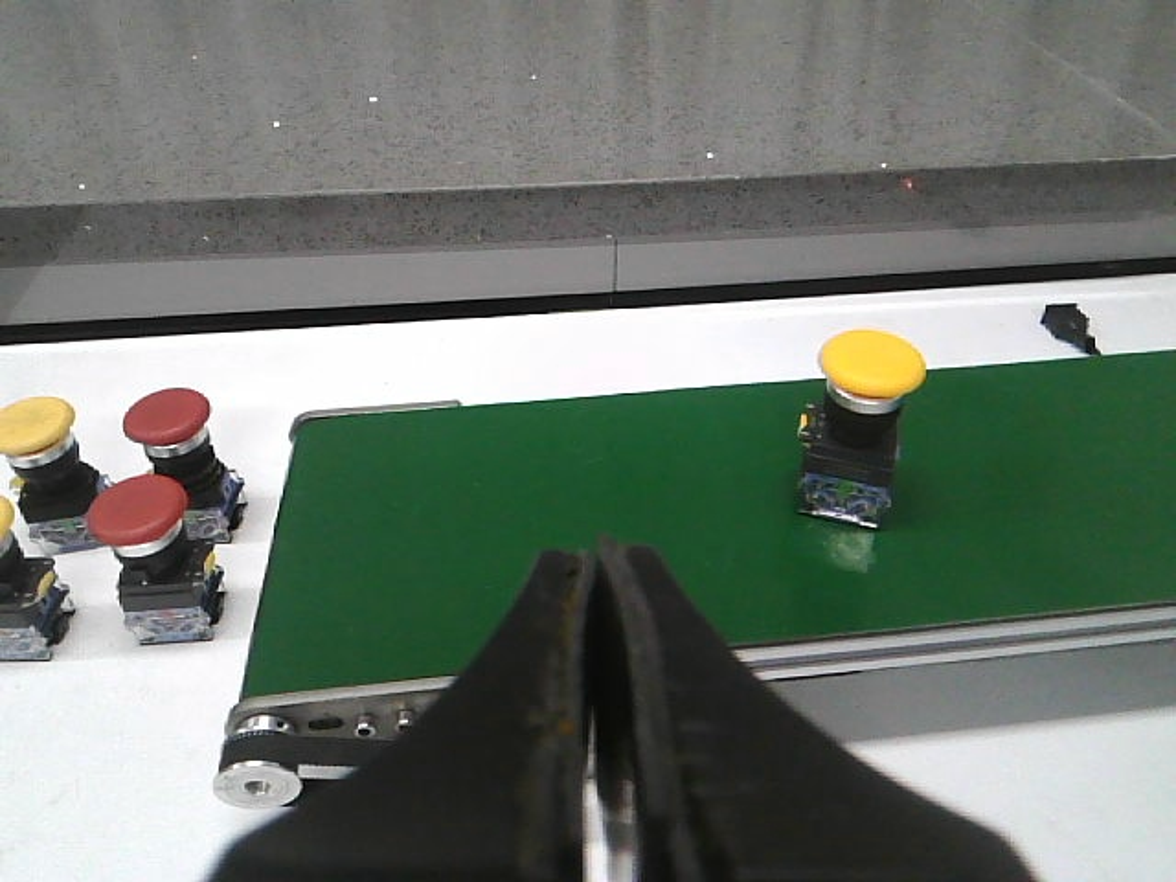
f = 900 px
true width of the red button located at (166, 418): 0.037 meters
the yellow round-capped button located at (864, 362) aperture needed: 0.038 meters
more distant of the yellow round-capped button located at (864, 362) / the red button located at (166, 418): the red button
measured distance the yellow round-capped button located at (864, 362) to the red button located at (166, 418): 0.307 meters
